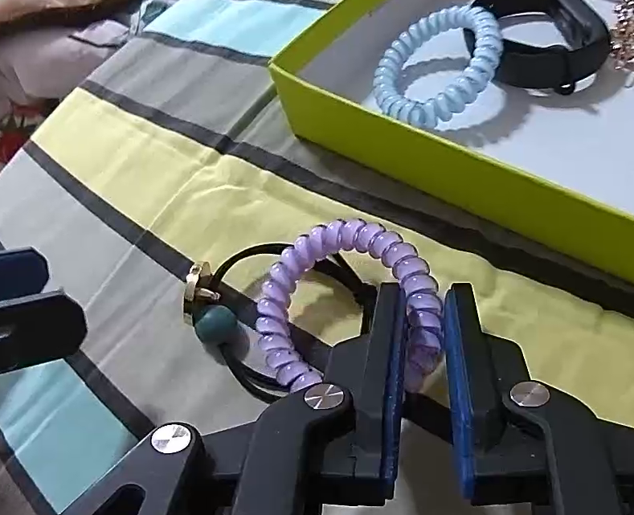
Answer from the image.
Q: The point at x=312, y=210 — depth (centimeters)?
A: 16.9 centimeters
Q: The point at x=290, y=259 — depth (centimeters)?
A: 14.2 centimeters
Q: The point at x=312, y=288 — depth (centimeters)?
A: 15.3 centimeters
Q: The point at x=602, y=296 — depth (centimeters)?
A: 12.1 centimeters
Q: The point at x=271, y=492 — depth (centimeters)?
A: 6.5 centimeters
